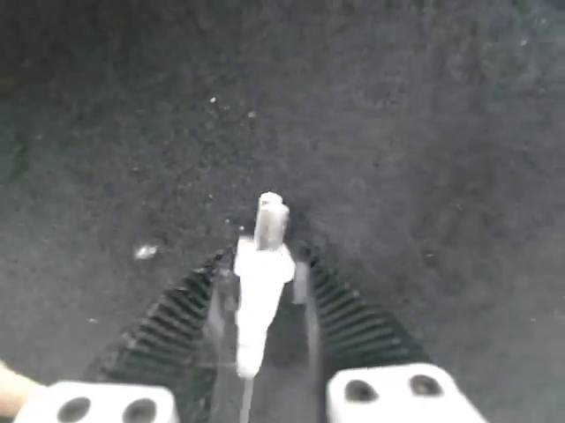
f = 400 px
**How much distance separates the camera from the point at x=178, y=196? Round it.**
0.12 meters

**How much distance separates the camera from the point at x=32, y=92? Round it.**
0.10 meters

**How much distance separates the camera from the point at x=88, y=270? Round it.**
0.13 meters

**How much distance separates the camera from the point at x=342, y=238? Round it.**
0.13 meters

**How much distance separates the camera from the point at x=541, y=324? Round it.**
0.14 meters

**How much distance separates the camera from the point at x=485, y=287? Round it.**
0.14 meters

